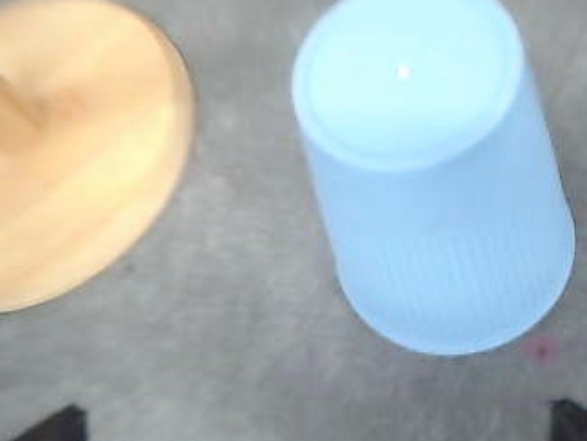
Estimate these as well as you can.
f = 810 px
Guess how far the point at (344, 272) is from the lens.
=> 10.6 inches
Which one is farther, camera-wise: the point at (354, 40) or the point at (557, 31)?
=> the point at (557, 31)
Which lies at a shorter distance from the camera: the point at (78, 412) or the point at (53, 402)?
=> the point at (78, 412)
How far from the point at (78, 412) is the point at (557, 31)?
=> 10.1 inches
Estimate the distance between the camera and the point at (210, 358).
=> 11.7 inches
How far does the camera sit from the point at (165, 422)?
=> 11.5 inches
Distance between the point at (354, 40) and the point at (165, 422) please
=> 6.3 inches
